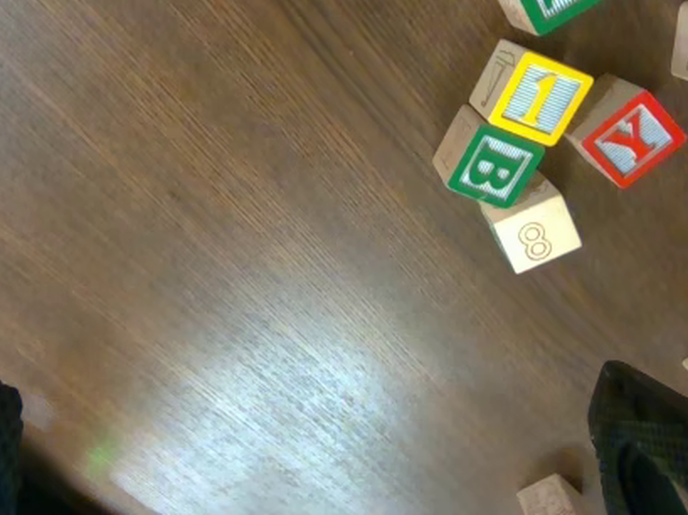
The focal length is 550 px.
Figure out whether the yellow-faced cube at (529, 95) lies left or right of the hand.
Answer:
right
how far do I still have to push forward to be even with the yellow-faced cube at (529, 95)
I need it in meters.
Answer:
0.137
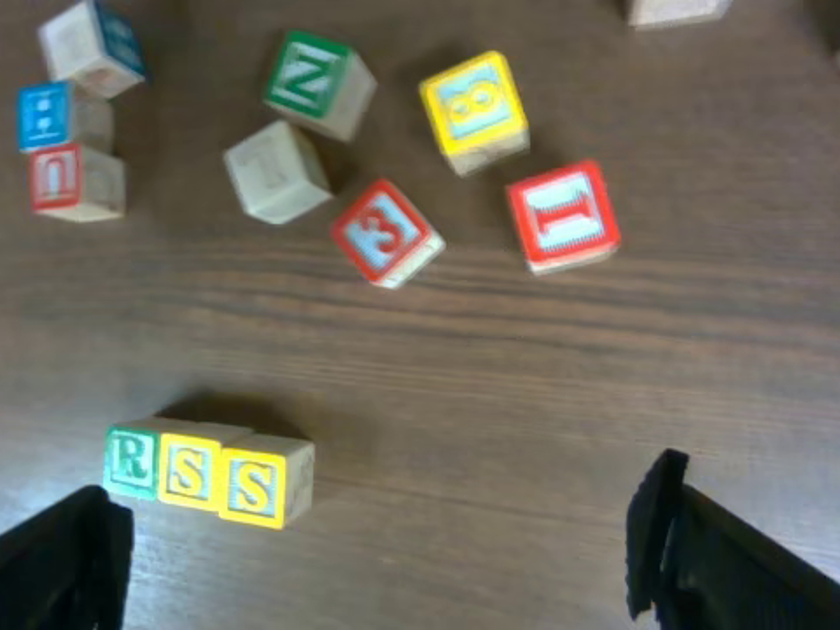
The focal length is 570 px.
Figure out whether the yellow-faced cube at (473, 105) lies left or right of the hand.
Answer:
right
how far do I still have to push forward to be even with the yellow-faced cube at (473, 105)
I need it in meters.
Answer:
0.148
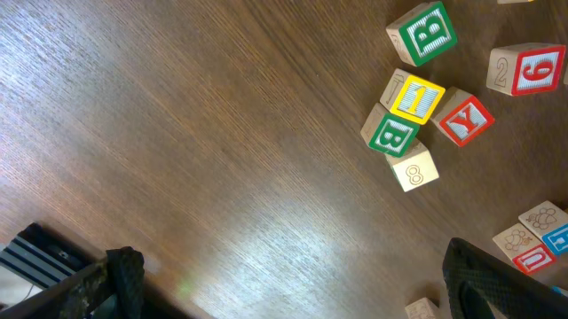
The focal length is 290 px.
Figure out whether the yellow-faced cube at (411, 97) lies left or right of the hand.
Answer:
right
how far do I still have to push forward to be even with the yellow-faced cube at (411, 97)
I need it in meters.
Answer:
0.137
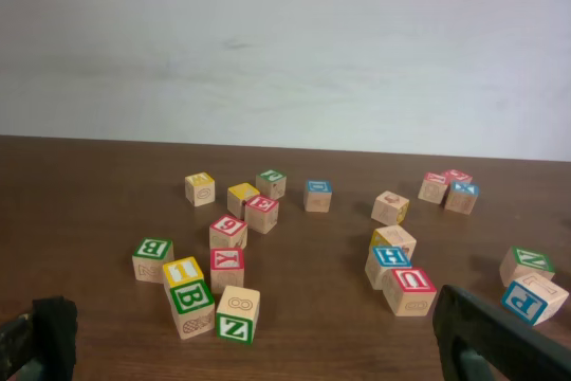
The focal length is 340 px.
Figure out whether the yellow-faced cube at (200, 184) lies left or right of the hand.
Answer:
left
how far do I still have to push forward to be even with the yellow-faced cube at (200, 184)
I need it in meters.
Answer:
0.326
